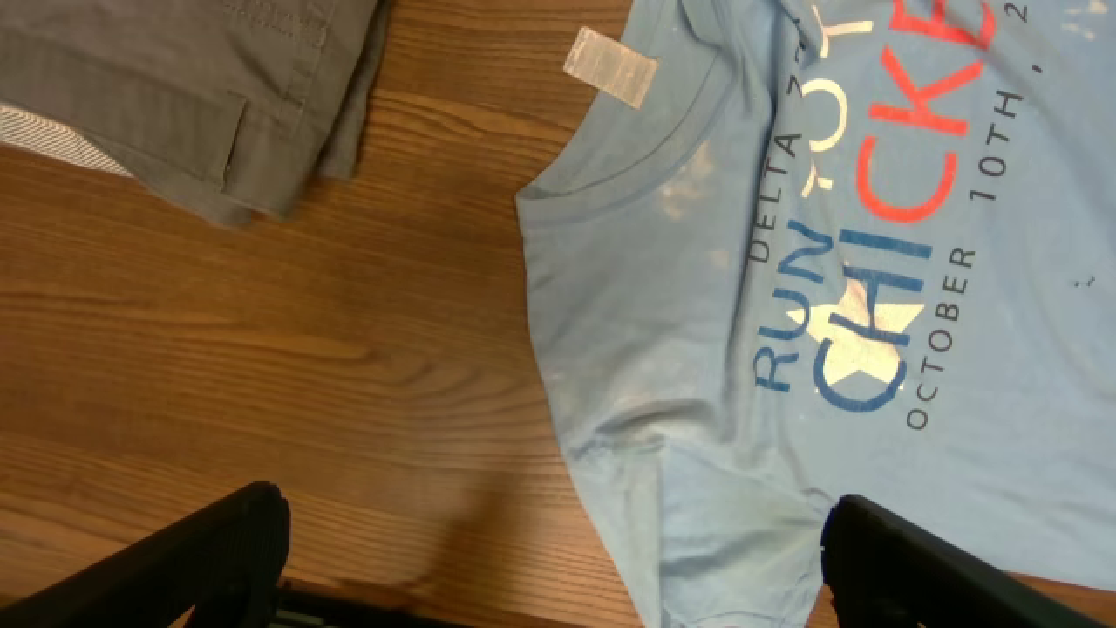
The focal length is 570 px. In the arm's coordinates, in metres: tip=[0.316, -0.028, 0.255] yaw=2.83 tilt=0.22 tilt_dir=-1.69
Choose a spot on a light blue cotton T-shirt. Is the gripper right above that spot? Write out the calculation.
Light blue cotton T-shirt: at (820, 234)
Where the gripper would land: (577, 270)
Gap right in the picture ≈ 0.144 m
Gap up in the picture ≈ 0.025 m
Picture right, in the arm's axes = (cos(yaw), sin(yaw)) = (cos(2.83), sin(2.83)) = (-0.952, 0.307)
Picture up, in the arm's axes = (-sin(yaw), cos(yaw)) = (-0.307, -0.952)
Move = gap right * picture right + gap up * picture up = 0.144 * (-0.952, 0.307) + 0.025 * (-0.307, -0.952) = (-0.145, 0.020) m
New position = tip + move = (0.316, -0.028) + (-0.145, 0.020) = (0.171, -0.008) m
Distance to move = sqrt((-0.145)^2 + 0.020^2) = 0.146 m
Lined up (within 0.02 m)? 0.146 >= 0.02, so no
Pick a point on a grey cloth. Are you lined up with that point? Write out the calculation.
Grey cloth: at (211, 88)
Where the gripper would land: (577, 270)
Gap right in the picture ≈ -0.175 m
Gap up in the picture ≈ 0.096 m
Picture right, in the arm's axes = (cos(yaw), sin(yaw)) = (cos(2.83), sin(2.83)) = (-0.952, 0.307)
Picture up, in the arm's axes = (-sin(yaw), cos(yaw)) = (-0.307, -0.952)
Move = gap right * picture right + gap up * picture up = -0.175 * (-0.952, 0.307) + 0.096 * (-0.307, -0.952) = (0.137, -0.145) m
New position = tip + move = (0.316, -0.028) + (0.137, -0.145) = (0.453, -0.173) m
Distance to move = sqrt(0.137^2 + (-0.145)^2) = 0.199 m
Lined up (within 0.02 m)? 0.199 >= 0.02, so no
